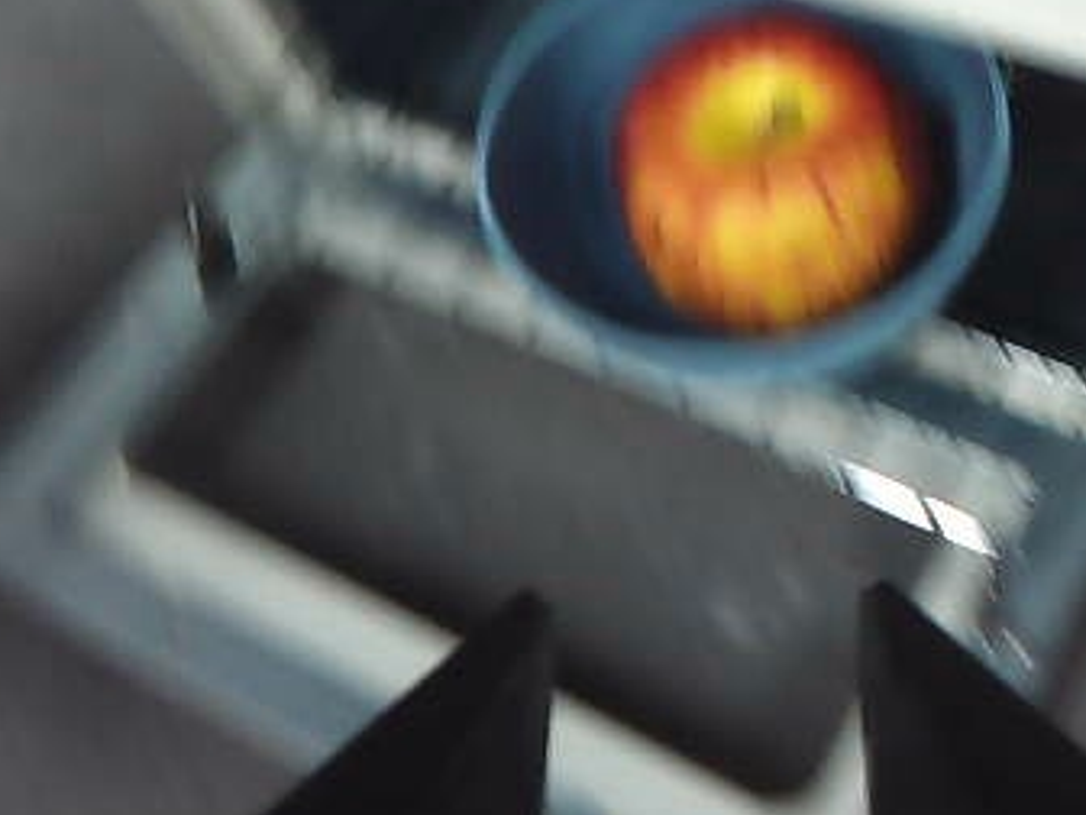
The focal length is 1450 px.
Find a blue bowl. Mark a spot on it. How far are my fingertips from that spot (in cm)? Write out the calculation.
Where the fingertips would meet: pixel (709, 637), depth ≈ 12.3 cm
Blue bowl: pixel (567, 72), depth ≈ 34.4 cm
Forward = object depth − fingertip depth = 34.4 − 12.3 = 22.1 cm
Right of the fingertips ≈ -3.2 cm
Down from the fingertips ≈ -8.0 cm
Distance = √(forward² + right² + down²) = √(22.1² + (-3.2)² + (-8.0)²) = 23.7 cm
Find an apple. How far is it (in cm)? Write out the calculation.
Location: (770, 147)
Opposite edges: (701, 30), (840, 307)
Apparent span = √((840 − 701)² + (307 − 30)²) = 310 px
Actual span ≈ 7.0 cm
Distance = focal length × actual span / apparent span = 1450 × 7.0 / 310 = 32.7 cm
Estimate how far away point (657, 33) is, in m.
0.342
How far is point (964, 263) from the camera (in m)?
0.298
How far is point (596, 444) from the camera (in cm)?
44.0
